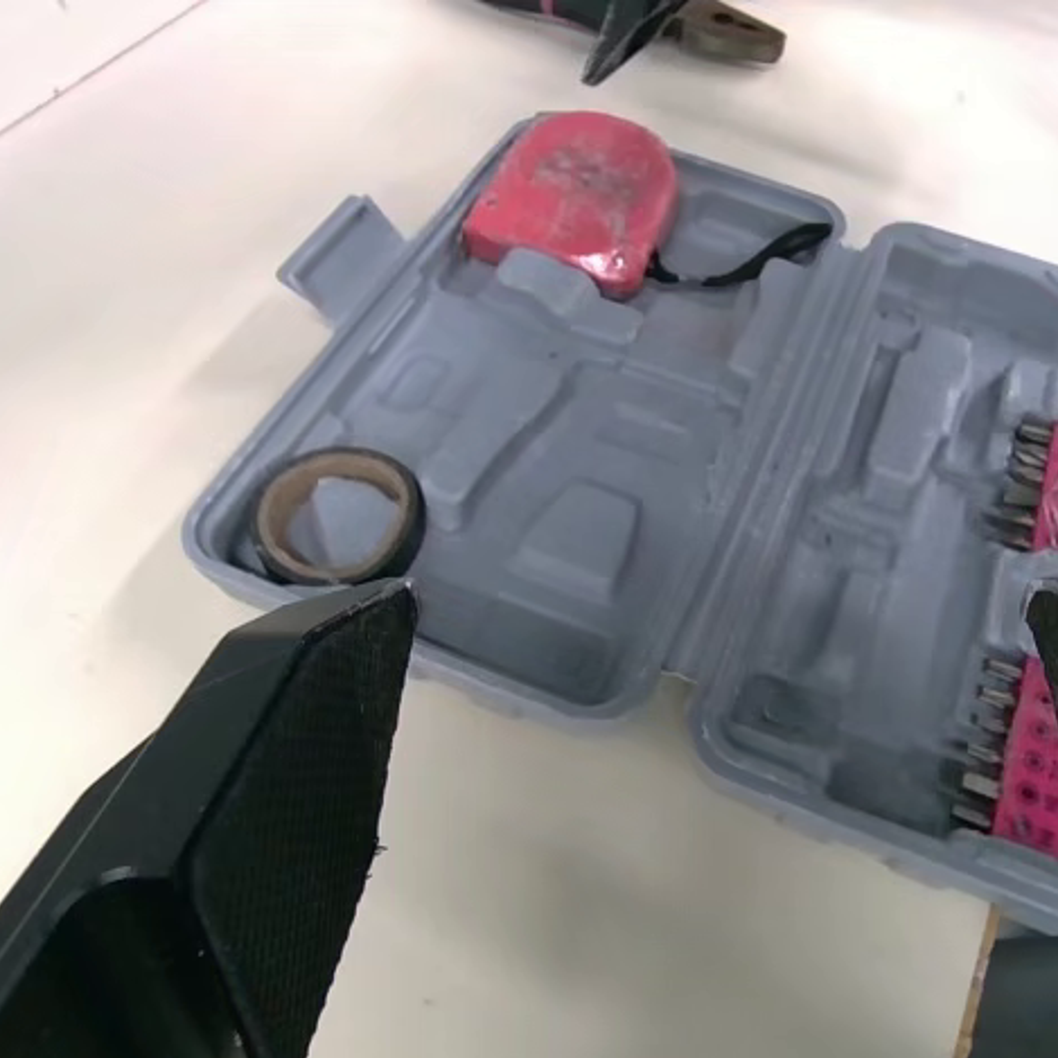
[request] When the tape roll at pixel (339, 510) is dragged toward the photo's centre, which side of it trails, left or right?
[reply] left
[request] Which edge should a side-to-side scan start from, left or right, if the tape roll at pixel (339, 510) is meant to come after the red tape measure at pixel (567, 201)?
[reply] right
